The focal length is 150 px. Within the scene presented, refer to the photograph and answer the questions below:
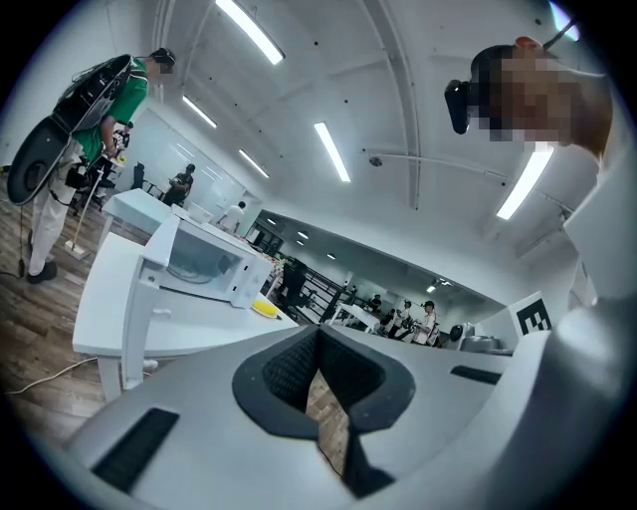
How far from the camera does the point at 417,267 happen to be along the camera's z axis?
9.171 feet

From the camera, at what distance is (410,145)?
1.85m

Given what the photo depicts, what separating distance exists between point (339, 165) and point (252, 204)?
4.31 m

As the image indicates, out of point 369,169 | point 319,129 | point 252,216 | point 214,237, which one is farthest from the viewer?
point 252,216

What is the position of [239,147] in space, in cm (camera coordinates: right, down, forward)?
(-268.4, -358.8, 421.5)

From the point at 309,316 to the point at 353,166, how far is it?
3.95 metres

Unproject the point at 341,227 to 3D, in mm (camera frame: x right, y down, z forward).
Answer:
(636, -635, 3834)

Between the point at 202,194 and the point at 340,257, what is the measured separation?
5133mm

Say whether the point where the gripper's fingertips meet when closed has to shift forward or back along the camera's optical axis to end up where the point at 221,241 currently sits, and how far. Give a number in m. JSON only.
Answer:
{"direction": "forward", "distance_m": 0.375}

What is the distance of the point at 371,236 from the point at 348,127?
7.795 feet

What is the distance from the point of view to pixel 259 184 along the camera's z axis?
533.5 centimetres

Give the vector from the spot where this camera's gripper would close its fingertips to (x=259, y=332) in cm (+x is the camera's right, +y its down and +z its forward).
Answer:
(-24.3, 27.1, 43.2)

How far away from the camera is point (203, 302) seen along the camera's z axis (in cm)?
48.1

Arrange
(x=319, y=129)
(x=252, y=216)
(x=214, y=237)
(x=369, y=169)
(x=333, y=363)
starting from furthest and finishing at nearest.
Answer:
(x=252, y=216), (x=369, y=169), (x=319, y=129), (x=214, y=237), (x=333, y=363)

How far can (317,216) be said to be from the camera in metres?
4.30

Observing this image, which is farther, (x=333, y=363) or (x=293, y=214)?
(x=293, y=214)

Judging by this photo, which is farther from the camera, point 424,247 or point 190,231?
point 424,247

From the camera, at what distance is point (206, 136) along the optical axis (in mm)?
3335

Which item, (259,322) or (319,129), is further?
(319,129)

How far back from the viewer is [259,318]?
0.65m

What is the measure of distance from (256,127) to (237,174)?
1788mm

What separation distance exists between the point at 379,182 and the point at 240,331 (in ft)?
12.48

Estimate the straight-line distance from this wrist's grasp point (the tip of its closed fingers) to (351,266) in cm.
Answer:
520.5

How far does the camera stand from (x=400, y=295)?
464.6 cm

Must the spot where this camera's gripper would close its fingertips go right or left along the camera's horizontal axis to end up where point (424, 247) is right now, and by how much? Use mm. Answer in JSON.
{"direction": "right", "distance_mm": 2257}

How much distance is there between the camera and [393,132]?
6.413 feet

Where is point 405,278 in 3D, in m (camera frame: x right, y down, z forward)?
(3.057, 0.918, 4.728)
